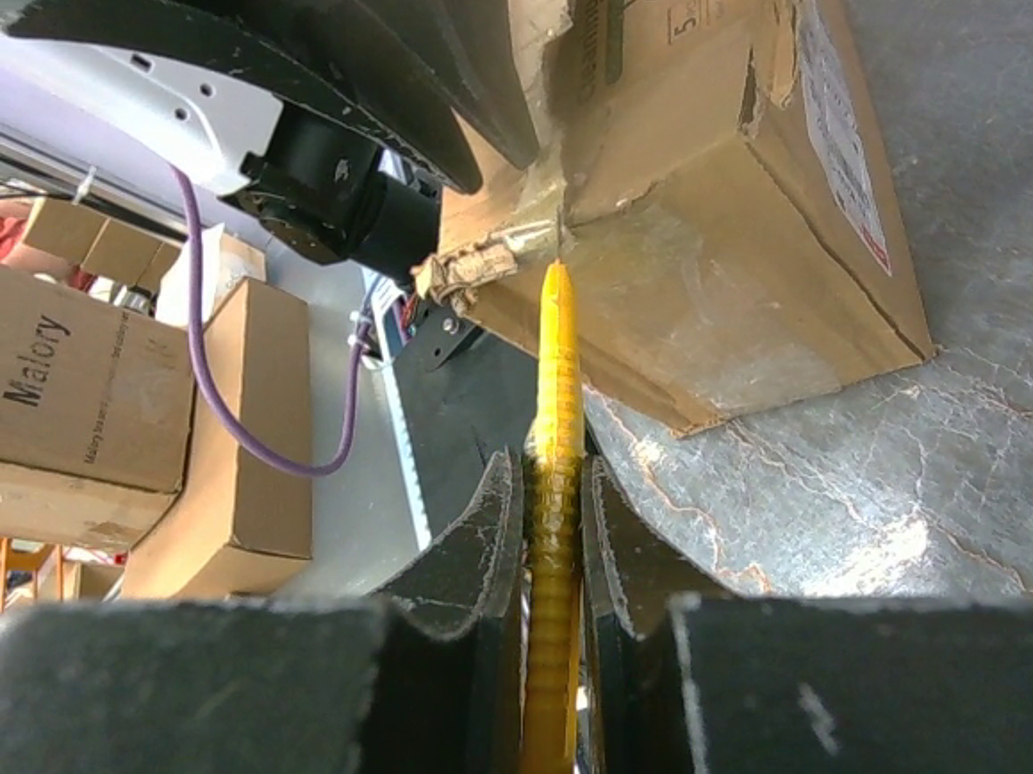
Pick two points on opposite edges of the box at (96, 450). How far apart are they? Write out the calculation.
True size ≈ 19.5 cm
Opposite edges: (96, 302), (96, 546)
Size in pixels = 546 − 302 = 244 px
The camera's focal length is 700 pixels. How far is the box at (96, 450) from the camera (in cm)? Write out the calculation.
Depth = focal length × true size ÷ size in pixels = 700 × 19.5 ÷ 244 = 55.9 cm
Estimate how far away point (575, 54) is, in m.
0.226
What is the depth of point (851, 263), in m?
0.194
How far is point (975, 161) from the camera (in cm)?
25.5
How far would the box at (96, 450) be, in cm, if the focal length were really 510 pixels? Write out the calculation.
Depth = focal length × true size ÷ size in pixels = 510 × 19.5 ÷ 244 = 40.8 cm
